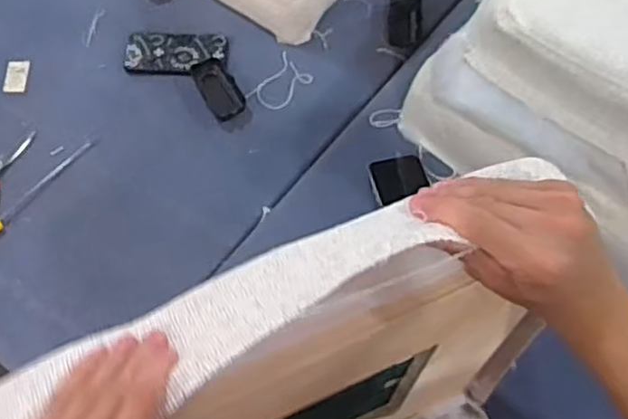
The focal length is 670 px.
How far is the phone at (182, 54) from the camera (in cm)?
108.5
